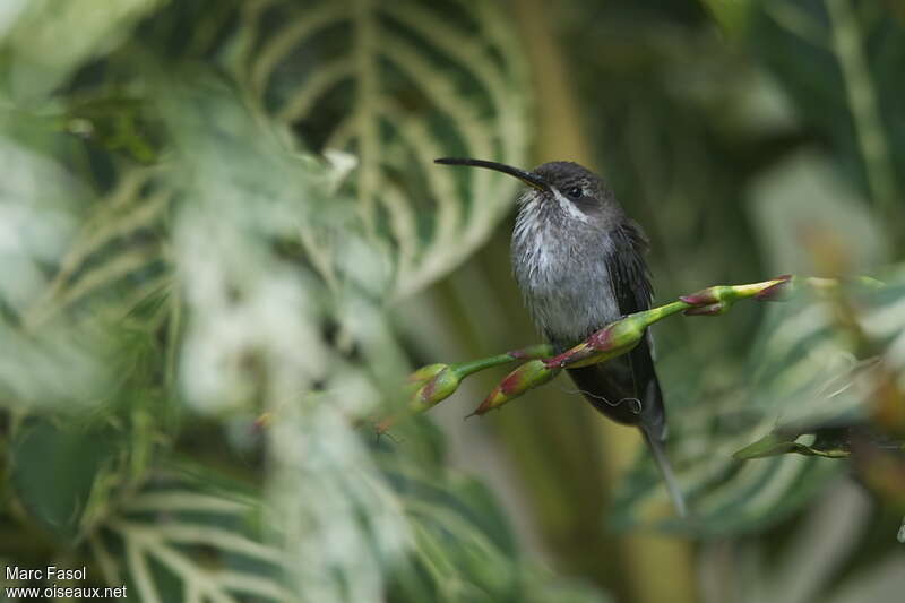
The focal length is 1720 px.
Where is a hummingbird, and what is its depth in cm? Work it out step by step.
Location: (587, 290)
Edges: (536, 168), (682, 514)
Size in the image = sqrt((682 - 536)**2 + (514 - 168)**2) = 376 px
Real size ~ 10.0 cm
Depth = focal length * real size / size in the image = 1720 * 10.0 / 376 = 45.7 cm
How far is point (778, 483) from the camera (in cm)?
55.8
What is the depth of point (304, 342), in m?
0.436
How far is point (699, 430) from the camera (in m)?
0.617
